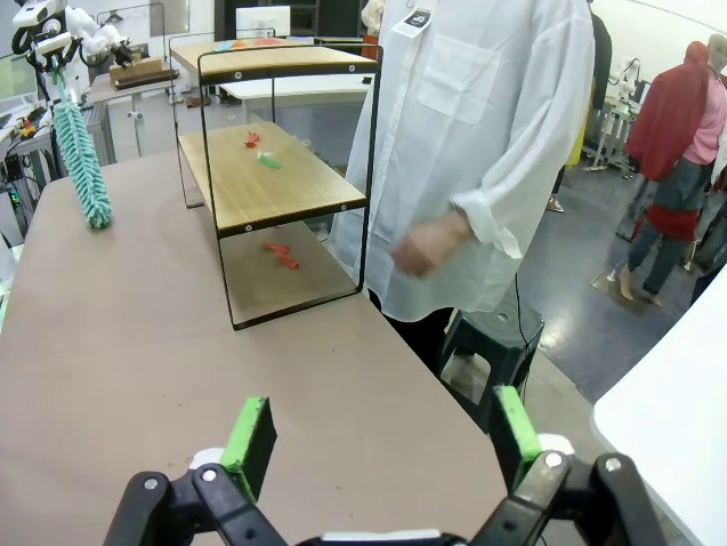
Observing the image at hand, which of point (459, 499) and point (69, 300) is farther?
point (69, 300)

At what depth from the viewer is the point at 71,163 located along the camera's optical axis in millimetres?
688

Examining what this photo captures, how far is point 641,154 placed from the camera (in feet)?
5.76

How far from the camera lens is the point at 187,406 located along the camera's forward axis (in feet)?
1.46

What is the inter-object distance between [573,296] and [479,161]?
1.76 metres

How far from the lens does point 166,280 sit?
0.63 meters

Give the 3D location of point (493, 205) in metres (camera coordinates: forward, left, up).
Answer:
(0.574, -0.189, 0.099)

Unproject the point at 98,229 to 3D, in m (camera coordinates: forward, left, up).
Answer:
(0.743, 0.558, 0.096)

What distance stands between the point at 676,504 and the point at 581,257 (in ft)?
7.60

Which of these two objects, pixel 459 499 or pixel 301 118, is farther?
pixel 301 118

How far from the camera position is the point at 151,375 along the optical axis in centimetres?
47.4

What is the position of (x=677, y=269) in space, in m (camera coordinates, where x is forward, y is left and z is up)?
(2.422, -2.316, 0.045)

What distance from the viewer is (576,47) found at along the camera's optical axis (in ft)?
1.52

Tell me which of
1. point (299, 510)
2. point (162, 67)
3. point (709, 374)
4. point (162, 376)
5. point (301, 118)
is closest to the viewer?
point (299, 510)

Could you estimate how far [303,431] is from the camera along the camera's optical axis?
0.44 meters

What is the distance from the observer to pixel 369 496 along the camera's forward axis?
37.8 cm

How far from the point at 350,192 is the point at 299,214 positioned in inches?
3.47

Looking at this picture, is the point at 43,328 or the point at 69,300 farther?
the point at 69,300

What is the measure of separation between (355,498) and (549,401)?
4.549ft

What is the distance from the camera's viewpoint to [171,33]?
5132mm

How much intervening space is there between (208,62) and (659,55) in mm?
5130

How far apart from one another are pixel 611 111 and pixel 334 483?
4.53m

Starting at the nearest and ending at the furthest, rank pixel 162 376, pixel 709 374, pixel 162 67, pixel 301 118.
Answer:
pixel 162 376
pixel 709 374
pixel 162 67
pixel 301 118
